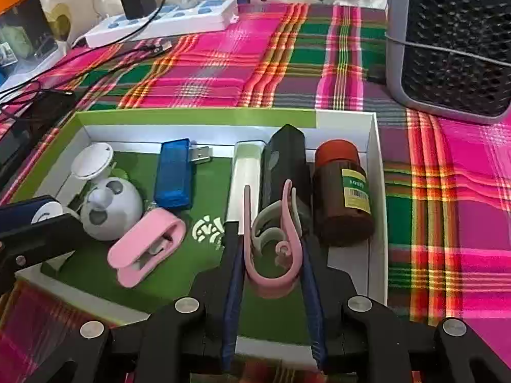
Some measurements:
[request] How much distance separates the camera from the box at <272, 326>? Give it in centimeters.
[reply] 13.9 cm
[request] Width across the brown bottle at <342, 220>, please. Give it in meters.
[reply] 0.029 m
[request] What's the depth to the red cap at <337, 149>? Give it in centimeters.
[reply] 17.4 cm
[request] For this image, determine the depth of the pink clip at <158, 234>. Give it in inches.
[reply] 6.2 in
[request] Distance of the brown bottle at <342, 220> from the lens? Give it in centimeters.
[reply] 14.5 cm
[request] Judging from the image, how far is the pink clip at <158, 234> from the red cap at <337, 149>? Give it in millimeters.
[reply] 108 mm
